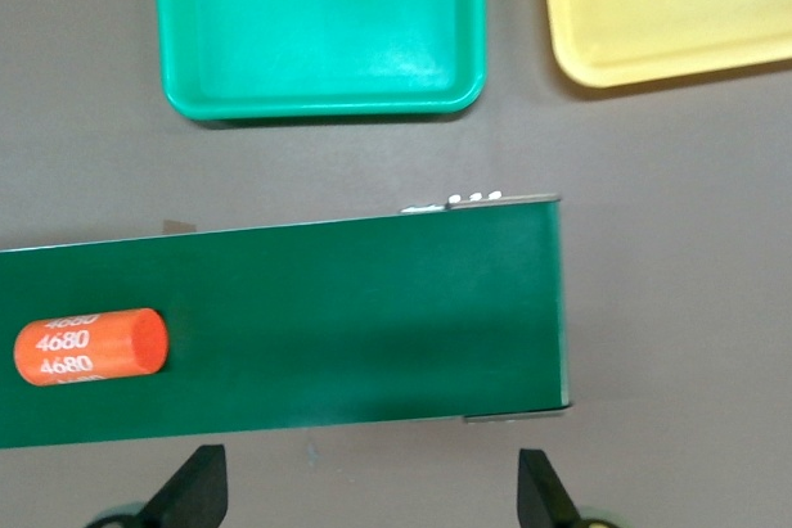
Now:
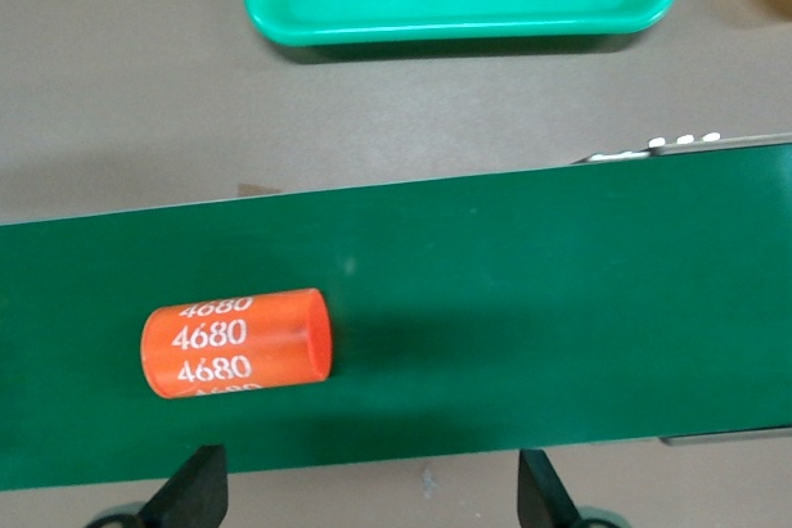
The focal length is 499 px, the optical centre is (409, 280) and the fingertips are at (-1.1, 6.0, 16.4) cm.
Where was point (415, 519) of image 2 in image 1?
[302, 483]
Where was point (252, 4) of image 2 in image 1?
[168, 89]
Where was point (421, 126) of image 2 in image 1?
[302, 178]
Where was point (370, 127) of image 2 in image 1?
[264, 178]
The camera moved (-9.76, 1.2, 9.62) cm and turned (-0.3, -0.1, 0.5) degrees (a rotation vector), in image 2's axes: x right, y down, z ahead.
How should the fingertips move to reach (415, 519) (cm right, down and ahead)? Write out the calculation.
In image 1: (302, 483)
Lens distortion: small
Corrected for the turn = (302, 483) rotated by (0.3, 0.1, -0.5) degrees = (305, 481)
Parallax in x = 305 − 415 = -110 px
Pixels from centre = 305 − 409 = -104 px
Depth = (focal length × move right − pixels from centre × move ahead) ÷ parallax = (499 × (-9.76) − (-104) × 9.62) ÷ (-110) = (-4870.24 − (-1000.48)) ÷ (-110) = -3869.76 ÷ (-110) = 35.2 cm
Right of the camera = (x − centre x) × depth ÷ focal length = (415 − 409) × 35.2 ÷ 499 = 0.4 cm
Down from the camera = (y − centre y) × depth ÷ focal length = (519 − 280) × 35.2 ÷ 499 = 16.9 cm
From the fingertips = (right, down, depth) − fingertips = (0.4, 16.9, 35.2) − (-1.1, 6.0, 16.4) = (1.5, 10.9, 18.8) cm
Between the fingers? no
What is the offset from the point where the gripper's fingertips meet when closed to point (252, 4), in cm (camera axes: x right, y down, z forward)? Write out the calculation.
In image 1: (168, 89)
Lens distortion: small
Corrected for the turn = (168, 89) rotated by (0.3, 0.1, -0.5) degrees = (167, 88)
Parallax in x = 167 − 252 = -85 px
Pixels from centre = 167 − 409 = -242 px
Depth = (focal length × move right − pixels from centre × move ahead) ÷ parallax = (499 × (-9.76) − (-242) × 9.62) ÷ (-85) = (-4870.24 − (-2328.04)) ÷ (-85) = -2542.2 ÷ (-85) = 29.9 cm
Right of the camera ≈ -9.5 cm
Down from the camera ≈ -16.8 cm
From the fingertips = (right, down, depth) − fingertips = (-9.5, -16.8, 29.9) − (-1.1, 6.0, 16.4) = (-8.4, -22.8, 13.5) cm
Between the fingers? no
